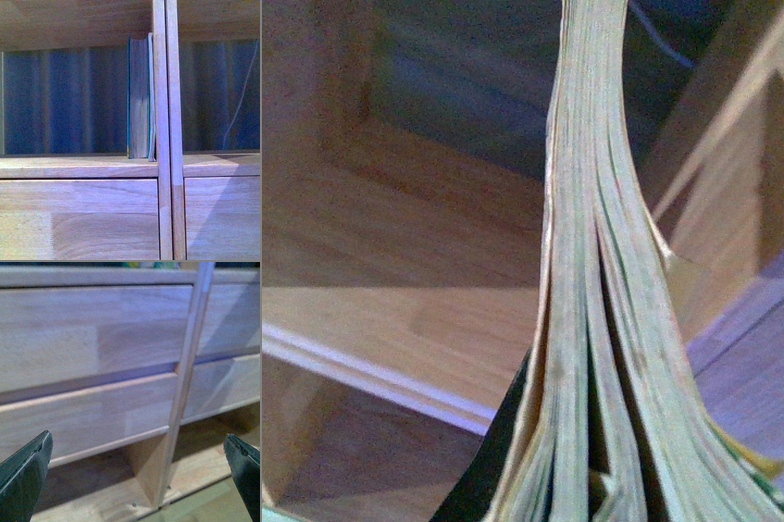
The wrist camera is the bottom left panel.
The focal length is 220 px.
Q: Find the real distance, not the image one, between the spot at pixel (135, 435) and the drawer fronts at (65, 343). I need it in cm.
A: 25.0
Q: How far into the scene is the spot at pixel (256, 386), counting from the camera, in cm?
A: 57.4
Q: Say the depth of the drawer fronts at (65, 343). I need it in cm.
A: 30.2
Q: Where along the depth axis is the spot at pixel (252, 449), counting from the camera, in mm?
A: 88
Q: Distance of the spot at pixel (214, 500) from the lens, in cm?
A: 71.3
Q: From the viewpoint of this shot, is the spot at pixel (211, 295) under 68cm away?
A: Yes
